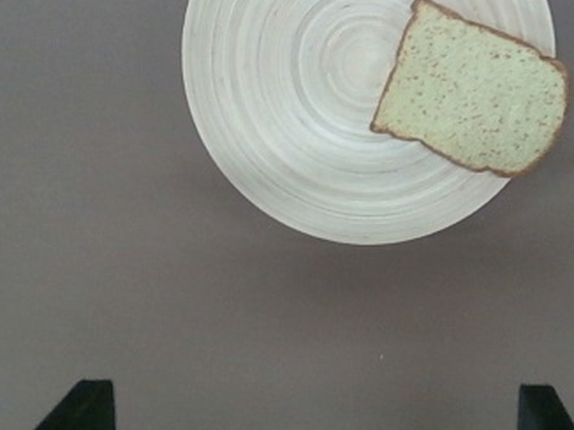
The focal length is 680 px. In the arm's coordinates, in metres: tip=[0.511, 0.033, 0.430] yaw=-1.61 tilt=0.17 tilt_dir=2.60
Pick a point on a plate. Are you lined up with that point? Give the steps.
Plate: pixel (305, 62)
Spot straight below the gripper: (389, 100)
Offset right in the picture ≈ -0.071 m
Offset up in the picture ≈ 0.030 m
Picture right, in the arm's axes = (cos(yaw), sin(yaw)) = (cos(-1.61), sin(-1.61)) = (-0.039, -0.999)
Picture up, in the arm's axes = (-sin(yaw), cos(yaw)) = (0.999, -0.039)
Move = offset right × picture right + offset up × picture up = -0.071 × (-0.039, -0.999) + 0.030 × (0.999, -0.039) = (0.033, 0.070) m
New position = tip + move = (0.511, 0.033) + (0.033, 0.070) = (0.544, 0.103) m
Distance to move = √(0.033² + 0.070²) = 0.077 m
Lined up (within 0.02 m)? 0.077 ≥ 0.02, so no
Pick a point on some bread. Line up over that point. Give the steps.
Bread: pixel (474, 88)
Spot straight below the gripper: (389, 100)
Offset right in the picture ≈ 0.068 m
Offset up in the picture ≈ 0.012 m
Picture right, in the arm's axes = (cos(yaw), sin(yaw)) = (cos(-1.61), sin(-1.61)) = (-0.039, -0.999)
Picture up, in the arm's axes = (-sin(yaw), cos(yaw)) = (0.999, -0.039)
Move = offset right × picture right + offset up × picture up = 0.068 × (-0.039, -0.999) + 0.012 × (0.999, -0.039) = (0.009, -0.068) m
New position = tip + move = (0.511, 0.033) + (0.009, -0.068) = (0.520, -0.035) m
Distance to move = √(0.009² + (-0.068)²) = 0.069 m
Lined up before moving (within 0.02 m)? 0.069 ≥ 0.02, so no
